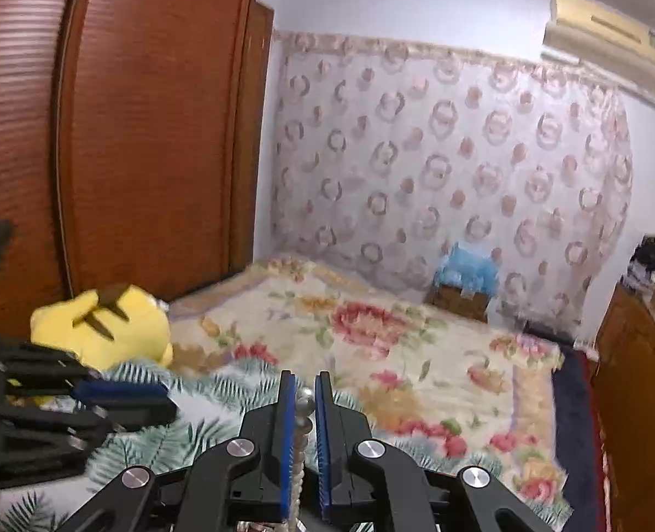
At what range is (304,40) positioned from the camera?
1.92 m

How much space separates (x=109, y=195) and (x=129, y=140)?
176 millimetres

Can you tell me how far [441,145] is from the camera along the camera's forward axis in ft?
5.95

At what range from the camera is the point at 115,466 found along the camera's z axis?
269 mm

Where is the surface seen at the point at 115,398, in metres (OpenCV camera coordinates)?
(-0.113, 0.069, 0.143)

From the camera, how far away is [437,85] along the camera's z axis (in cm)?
171.0

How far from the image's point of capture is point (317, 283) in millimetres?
1407

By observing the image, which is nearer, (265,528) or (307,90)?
(265,528)

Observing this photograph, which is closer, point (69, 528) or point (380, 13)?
point (69, 528)

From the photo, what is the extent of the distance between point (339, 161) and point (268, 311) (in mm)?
1282

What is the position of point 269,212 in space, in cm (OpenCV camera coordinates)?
(-41.7, -39.2, 240.2)

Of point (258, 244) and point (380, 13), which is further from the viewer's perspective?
point (258, 244)

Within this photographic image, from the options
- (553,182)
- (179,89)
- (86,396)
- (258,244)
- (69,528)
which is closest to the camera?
(69,528)

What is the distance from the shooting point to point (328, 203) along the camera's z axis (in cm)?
219.0

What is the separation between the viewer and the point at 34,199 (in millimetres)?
619

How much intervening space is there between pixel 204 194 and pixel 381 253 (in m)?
1.24

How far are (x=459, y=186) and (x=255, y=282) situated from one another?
1.30 metres

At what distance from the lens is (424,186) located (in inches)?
75.58

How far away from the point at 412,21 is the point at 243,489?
2302 millimetres

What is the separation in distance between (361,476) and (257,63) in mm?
2288

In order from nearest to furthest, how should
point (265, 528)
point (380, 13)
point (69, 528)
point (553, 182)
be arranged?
point (69, 528)
point (265, 528)
point (553, 182)
point (380, 13)

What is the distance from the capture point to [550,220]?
1.62 metres

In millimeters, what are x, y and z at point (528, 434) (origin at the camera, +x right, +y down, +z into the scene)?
(564, 442, 719)
